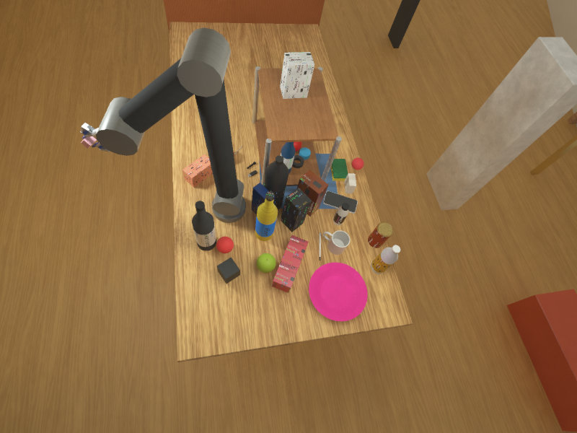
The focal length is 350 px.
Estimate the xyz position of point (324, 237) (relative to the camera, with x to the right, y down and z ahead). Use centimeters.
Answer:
(14.8, 8.5, 145.7)

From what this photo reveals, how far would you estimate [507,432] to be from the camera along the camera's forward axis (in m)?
2.08

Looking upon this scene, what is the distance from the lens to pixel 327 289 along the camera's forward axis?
1.38 metres

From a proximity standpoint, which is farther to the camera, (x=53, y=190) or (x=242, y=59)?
(x=53, y=190)

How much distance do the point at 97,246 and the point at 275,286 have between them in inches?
59.96

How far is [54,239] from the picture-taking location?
2.27m

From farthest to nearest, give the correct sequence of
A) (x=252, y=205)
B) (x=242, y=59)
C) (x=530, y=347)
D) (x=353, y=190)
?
(x=530, y=347), (x=242, y=59), (x=353, y=190), (x=252, y=205)

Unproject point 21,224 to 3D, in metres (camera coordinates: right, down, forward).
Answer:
(-1.735, 0.054, 2.290)

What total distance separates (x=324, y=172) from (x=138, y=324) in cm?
145.5

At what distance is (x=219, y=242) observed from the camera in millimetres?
1351

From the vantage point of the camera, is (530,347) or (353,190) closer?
(353,190)

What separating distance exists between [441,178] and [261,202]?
1.89m

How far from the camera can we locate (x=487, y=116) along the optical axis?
7.279ft

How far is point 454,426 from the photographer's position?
6.766 feet

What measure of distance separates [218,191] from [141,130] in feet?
1.35

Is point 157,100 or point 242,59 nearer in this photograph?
point 157,100

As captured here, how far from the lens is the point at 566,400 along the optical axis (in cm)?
207.8

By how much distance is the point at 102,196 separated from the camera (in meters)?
2.46

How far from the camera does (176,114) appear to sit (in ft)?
5.55

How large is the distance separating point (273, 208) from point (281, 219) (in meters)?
0.22

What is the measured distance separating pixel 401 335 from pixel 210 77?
2.03m

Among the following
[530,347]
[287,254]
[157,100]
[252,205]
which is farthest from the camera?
[530,347]

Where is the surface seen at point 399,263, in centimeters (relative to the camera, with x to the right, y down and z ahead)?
(79.4, 33.1, 251.2)
